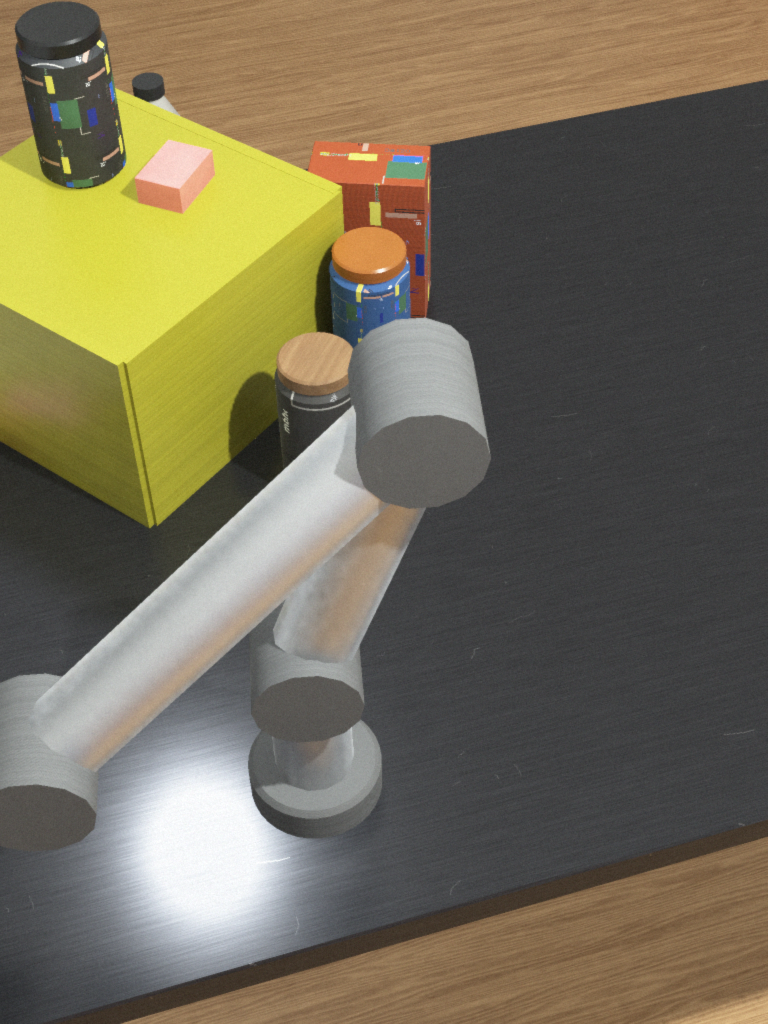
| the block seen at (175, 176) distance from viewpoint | 132.3 cm |
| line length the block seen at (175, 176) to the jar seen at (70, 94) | 10.7 cm |
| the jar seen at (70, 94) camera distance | 128.4 cm |
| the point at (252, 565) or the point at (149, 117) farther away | the point at (149, 117) |
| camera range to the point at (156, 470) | 130.3 cm |
